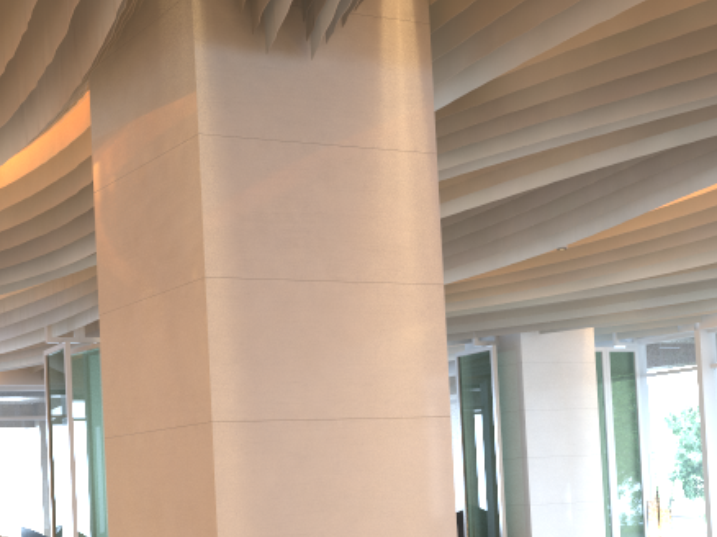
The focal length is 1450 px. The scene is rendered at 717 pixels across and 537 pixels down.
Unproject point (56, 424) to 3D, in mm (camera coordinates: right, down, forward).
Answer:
(-3520, 1811, 16678)

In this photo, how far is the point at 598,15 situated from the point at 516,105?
6.72ft

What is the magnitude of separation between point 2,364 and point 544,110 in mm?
13396

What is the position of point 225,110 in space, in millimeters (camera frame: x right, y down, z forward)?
(-588, -686, 6449)

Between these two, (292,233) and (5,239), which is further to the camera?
(5,239)

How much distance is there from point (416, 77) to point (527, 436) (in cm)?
1261

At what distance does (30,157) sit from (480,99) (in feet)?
11.4

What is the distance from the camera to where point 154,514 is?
6.66m

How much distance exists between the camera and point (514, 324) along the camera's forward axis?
18227 millimetres

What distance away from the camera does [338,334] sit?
6.57 meters

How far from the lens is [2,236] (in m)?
11.9

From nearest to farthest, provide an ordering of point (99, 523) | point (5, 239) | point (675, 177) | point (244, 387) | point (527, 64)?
point (244, 387) < point (527, 64) < point (675, 177) < point (5, 239) < point (99, 523)

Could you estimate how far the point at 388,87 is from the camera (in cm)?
693

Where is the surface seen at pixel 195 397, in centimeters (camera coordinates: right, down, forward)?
(-71, 56, 631)

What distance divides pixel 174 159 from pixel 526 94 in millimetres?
2616

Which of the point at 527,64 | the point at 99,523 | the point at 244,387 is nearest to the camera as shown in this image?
the point at 244,387

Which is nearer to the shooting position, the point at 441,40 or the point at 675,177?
the point at 441,40

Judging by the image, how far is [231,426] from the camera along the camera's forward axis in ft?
20.4

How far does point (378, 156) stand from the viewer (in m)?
6.84

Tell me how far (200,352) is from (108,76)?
5.66 feet

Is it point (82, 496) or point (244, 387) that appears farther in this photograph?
point (82, 496)

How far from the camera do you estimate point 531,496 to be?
19.0 m

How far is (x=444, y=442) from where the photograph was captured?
678 centimetres
